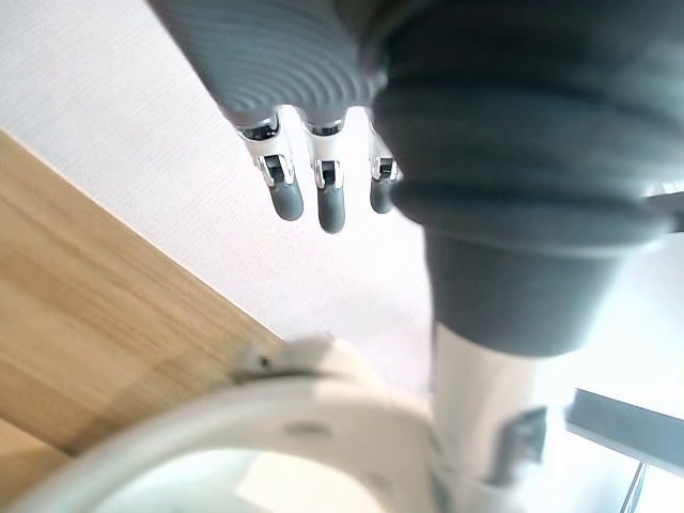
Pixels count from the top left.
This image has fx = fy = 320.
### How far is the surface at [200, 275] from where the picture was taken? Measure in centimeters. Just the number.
13.0

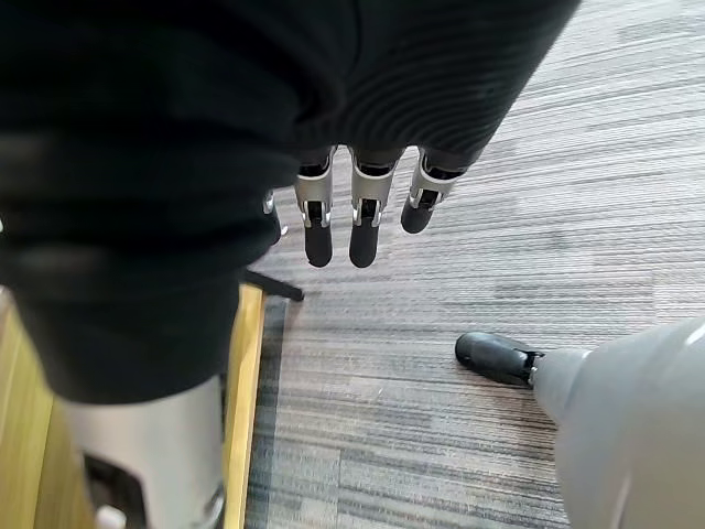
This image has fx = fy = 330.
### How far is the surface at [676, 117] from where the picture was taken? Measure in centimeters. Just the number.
48.5

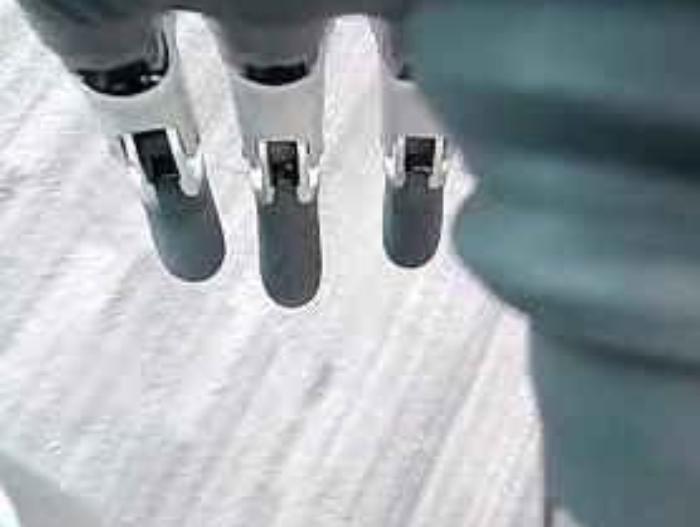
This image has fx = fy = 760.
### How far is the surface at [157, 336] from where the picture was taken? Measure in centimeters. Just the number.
54.8

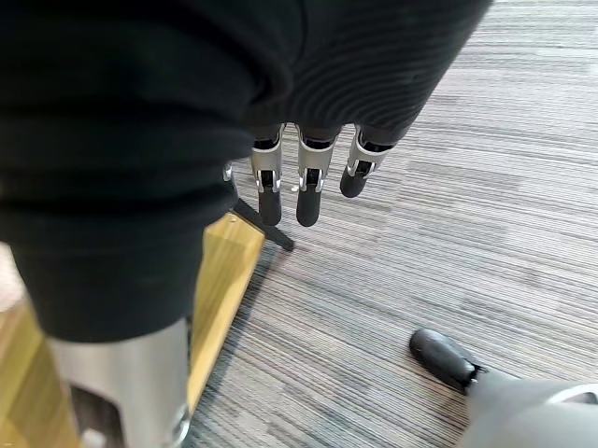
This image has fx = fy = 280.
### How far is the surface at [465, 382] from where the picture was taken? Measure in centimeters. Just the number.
45.1

